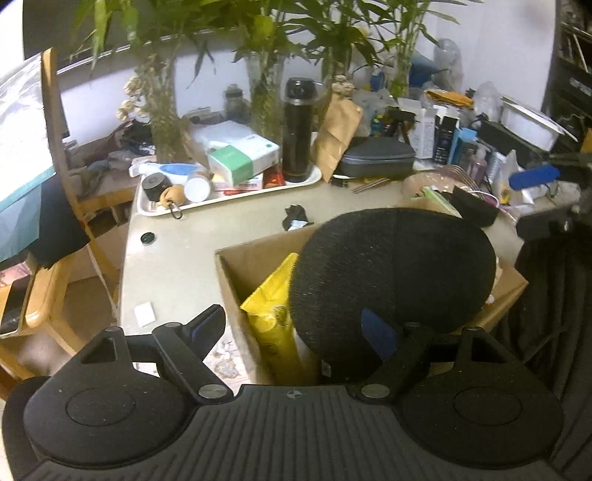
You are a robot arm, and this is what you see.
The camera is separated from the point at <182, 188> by 20.7 inches.
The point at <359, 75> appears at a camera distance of 43.4 inches.
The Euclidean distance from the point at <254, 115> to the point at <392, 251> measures 23.7 inches.
